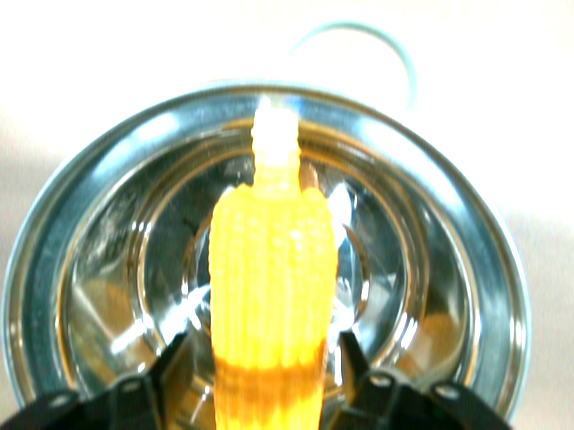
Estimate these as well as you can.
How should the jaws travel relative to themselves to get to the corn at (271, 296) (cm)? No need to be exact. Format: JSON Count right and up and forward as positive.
{"right_cm": 0, "up_cm": 3, "forward_cm": -1}
